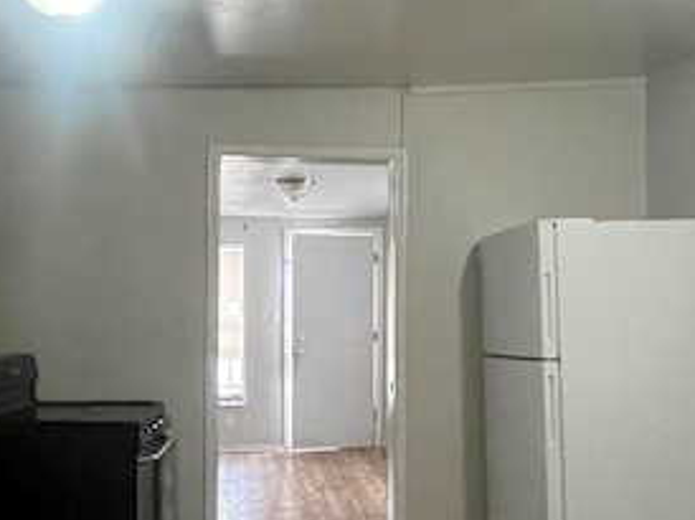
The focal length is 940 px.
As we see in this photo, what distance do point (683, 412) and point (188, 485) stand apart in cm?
210

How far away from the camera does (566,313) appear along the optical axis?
3.53 meters

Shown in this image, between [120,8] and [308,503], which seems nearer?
[120,8]

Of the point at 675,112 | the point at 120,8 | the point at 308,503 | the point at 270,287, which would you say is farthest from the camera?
the point at 270,287

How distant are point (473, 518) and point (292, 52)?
2195mm

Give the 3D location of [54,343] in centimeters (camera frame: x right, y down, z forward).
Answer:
(-131, 38, 415)

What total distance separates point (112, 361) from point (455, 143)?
183cm

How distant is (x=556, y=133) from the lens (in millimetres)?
4368

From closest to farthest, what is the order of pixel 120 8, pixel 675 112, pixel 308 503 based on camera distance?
pixel 120 8
pixel 675 112
pixel 308 503

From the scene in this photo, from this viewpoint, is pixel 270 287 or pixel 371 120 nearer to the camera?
pixel 371 120

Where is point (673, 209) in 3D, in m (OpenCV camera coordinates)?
(1.39, -0.21, 4.12)

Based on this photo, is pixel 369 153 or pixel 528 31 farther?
pixel 369 153

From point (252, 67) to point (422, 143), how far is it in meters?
0.88

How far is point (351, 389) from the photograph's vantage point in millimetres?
8876

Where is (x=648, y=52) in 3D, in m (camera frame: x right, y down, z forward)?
(1.18, -0.81, 3.85)

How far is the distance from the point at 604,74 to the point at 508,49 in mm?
692

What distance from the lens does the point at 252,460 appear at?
814 cm

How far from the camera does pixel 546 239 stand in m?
3.56

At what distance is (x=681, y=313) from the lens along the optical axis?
3.61 metres

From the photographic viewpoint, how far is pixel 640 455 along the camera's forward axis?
3.54 metres

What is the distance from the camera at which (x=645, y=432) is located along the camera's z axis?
3556 mm

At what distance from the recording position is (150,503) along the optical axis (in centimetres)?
372

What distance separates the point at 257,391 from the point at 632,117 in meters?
5.26
